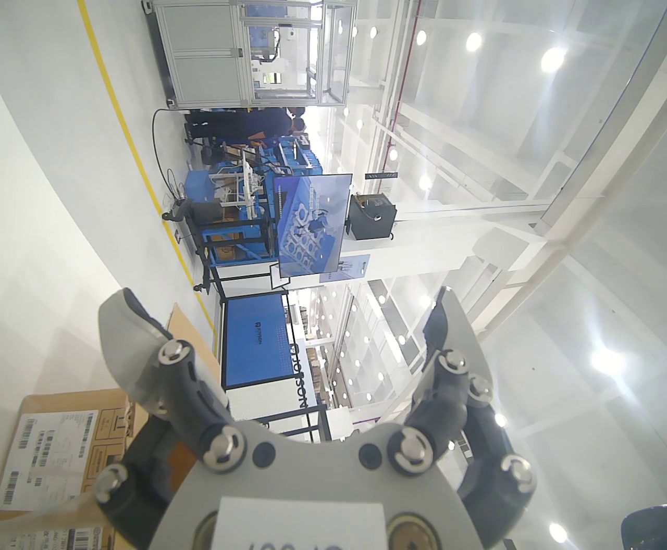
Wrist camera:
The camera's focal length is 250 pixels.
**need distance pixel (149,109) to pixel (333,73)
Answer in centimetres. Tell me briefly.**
The distance of pixel (149,109) from pixel (333,73) is about 207.8 cm.

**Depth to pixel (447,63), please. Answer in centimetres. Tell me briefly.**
Seen from the camera, pixel (447,63) lies at a depth of 614.6 cm.

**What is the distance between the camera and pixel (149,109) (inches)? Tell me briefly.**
In camera coordinates, pixel (149,109) has a depth of 84.7 in.

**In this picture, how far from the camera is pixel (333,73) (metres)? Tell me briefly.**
Seen from the camera, pixel (333,73) lies at a depth of 2.884 m.

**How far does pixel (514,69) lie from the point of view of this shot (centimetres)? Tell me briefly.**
The camera sees pixel (514,69) at a depth of 497.9 cm.

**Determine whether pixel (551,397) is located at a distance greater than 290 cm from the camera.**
Yes

